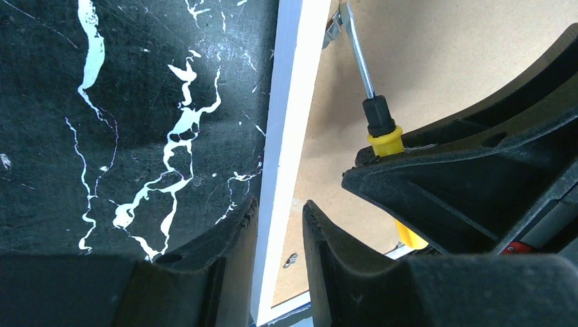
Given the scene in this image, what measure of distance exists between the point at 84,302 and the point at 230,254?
0.159 ft

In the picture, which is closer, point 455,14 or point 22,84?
point 22,84

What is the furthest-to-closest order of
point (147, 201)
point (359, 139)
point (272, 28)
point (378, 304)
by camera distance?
point (359, 139) > point (147, 201) > point (272, 28) > point (378, 304)

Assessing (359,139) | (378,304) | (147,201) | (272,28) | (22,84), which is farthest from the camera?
(359,139)

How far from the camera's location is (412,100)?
217mm

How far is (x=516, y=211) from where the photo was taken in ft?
0.396

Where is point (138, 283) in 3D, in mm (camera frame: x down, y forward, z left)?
(14, 36, 18)

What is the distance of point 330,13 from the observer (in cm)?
14.3

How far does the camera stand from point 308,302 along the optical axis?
17.28 inches

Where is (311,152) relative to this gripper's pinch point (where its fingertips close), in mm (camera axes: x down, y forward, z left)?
(-27, 52, -21)

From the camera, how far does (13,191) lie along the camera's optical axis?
0.136m

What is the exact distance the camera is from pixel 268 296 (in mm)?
298

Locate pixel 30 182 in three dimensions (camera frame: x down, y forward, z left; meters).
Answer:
(0.007, 0.137, 0.119)

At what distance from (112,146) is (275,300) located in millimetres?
263

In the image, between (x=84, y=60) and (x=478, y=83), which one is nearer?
(x=84, y=60)

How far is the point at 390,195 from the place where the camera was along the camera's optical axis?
0.521ft

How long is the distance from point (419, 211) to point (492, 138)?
5.2 cm

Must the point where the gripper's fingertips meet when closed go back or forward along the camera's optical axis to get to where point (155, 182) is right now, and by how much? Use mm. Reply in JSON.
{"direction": "forward", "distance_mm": 21}

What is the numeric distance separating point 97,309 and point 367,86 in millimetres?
157

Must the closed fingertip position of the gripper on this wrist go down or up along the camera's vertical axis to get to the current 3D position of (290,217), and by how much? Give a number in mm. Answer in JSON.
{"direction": "down", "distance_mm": 24}

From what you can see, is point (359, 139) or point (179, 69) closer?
point (179, 69)

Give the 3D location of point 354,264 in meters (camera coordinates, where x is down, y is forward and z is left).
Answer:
(0.022, 0.067, -0.016)

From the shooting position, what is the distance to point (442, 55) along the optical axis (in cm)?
20.1

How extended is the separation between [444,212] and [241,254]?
0.351 feet

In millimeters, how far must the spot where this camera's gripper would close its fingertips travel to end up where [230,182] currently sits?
60

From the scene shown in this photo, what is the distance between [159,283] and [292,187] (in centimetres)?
16.6

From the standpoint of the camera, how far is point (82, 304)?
3.1 centimetres
